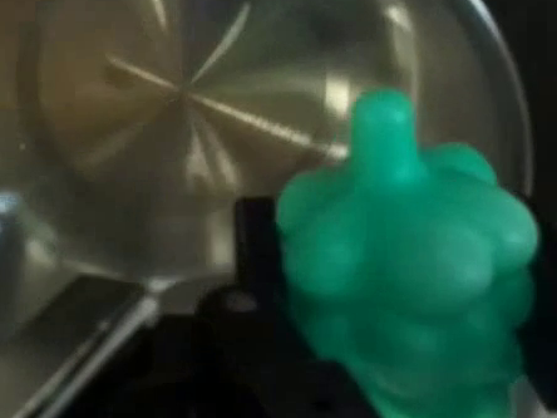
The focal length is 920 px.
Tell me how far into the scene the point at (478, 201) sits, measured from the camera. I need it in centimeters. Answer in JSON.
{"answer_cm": 14.1}
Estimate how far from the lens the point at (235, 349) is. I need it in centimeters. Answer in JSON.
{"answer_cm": 11.3}
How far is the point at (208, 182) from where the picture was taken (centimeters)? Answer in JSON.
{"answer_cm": 19.4}
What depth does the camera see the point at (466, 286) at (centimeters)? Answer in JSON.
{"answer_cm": 13.5}
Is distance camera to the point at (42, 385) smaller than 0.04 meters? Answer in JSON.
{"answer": false}
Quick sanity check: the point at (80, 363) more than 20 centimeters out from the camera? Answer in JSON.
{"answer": false}
